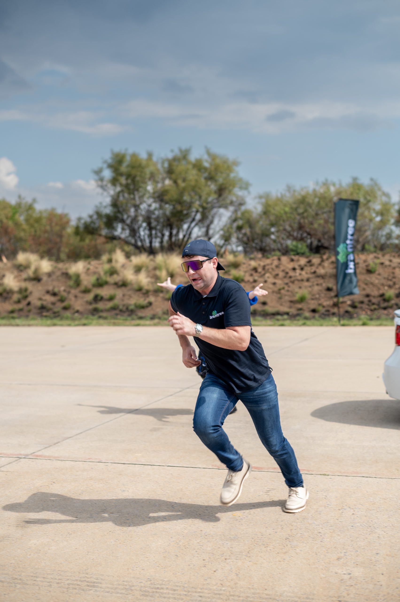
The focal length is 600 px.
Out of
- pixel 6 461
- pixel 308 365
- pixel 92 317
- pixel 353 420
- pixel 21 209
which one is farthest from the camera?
pixel 21 209

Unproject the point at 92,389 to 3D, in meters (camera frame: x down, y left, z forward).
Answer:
(1.25, 1.52, 8.41)

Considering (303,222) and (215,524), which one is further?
(303,222)

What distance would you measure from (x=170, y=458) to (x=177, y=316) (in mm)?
2096

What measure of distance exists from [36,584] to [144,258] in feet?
81.0

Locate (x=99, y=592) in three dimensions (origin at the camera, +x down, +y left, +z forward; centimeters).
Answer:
(142, 49, 292)

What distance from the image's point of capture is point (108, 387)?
28.0ft

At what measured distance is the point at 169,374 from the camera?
9.60 meters

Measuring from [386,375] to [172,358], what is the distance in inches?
238

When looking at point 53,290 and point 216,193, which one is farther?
point 216,193

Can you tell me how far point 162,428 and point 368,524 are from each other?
2899 millimetres

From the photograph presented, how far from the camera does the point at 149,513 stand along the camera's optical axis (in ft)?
12.9

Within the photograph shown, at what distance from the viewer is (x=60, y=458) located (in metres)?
5.17

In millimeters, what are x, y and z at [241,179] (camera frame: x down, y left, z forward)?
(-8145, -2797, 40156)

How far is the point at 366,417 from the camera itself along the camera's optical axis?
654 cm

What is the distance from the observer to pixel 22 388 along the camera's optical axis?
28.1 ft

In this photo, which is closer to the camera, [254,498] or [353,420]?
[254,498]

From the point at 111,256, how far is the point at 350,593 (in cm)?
2644

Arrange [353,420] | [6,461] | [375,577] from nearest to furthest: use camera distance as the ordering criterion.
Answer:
[375,577]
[6,461]
[353,420]

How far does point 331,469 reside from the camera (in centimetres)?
477

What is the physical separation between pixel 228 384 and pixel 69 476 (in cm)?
171

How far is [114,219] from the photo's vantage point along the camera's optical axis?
38812 mm

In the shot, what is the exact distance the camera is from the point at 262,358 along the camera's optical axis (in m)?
3.86
